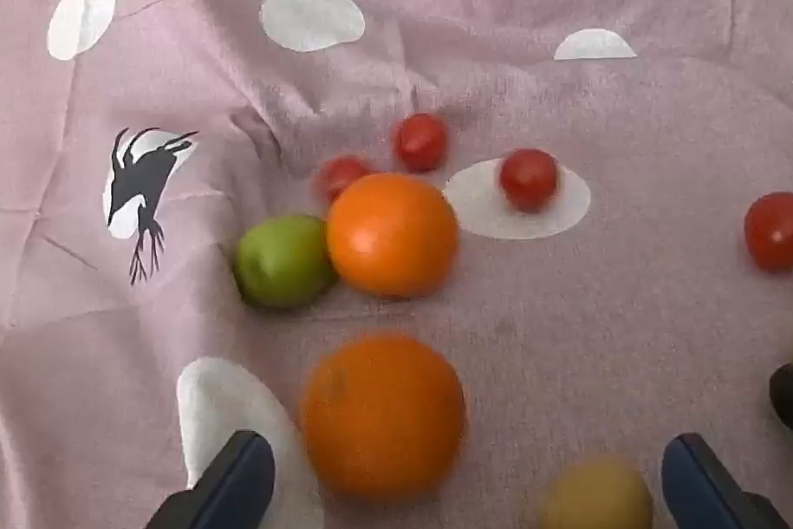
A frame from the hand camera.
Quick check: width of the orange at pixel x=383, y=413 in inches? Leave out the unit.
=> 1.6
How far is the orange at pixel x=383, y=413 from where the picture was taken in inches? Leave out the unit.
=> 4.5
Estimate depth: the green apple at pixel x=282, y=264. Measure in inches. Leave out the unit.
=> 6.6
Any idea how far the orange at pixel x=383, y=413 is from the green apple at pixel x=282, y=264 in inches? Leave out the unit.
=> 3.0
